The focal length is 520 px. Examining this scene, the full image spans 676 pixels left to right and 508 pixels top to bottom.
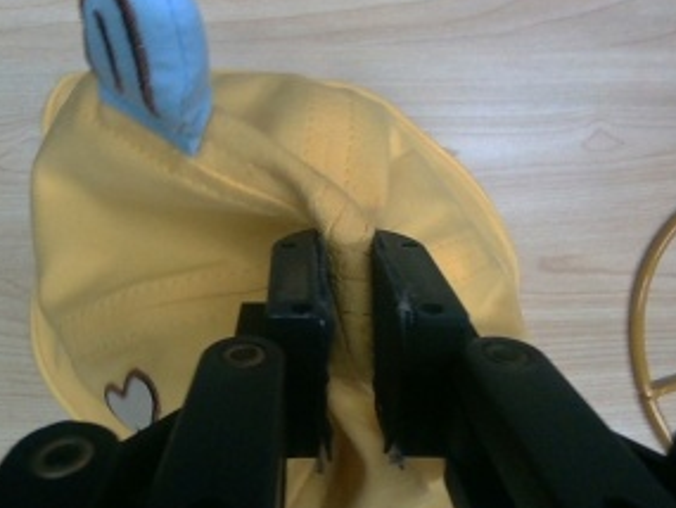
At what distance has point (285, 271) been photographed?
92 millimetres

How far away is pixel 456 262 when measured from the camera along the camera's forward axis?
0.130 metres

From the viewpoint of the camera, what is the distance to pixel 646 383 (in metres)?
0.245

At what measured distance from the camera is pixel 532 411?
62 mm

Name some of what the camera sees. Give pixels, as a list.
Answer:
- soft yellow fabric hat (186,295)

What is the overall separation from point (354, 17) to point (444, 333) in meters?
0.208

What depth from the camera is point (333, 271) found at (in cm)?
10.1

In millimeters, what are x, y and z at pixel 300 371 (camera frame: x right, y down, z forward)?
(-6, 18, 80)

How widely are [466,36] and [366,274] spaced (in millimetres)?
196

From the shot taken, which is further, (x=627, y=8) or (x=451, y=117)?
(x=627, y=8)

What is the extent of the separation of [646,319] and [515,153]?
0.098m

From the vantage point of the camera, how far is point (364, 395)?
97 mm

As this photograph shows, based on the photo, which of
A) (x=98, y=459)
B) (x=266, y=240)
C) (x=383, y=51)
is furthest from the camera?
(x=383, y=51)

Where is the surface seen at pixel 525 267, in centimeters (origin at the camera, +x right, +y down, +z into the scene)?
(8.5, 0.6, 24.4)

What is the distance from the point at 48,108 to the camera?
7.97 inches

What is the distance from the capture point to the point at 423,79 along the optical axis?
0.810 ft

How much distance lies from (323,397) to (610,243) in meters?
0.216

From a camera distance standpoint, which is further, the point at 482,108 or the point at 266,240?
the point at 482,108
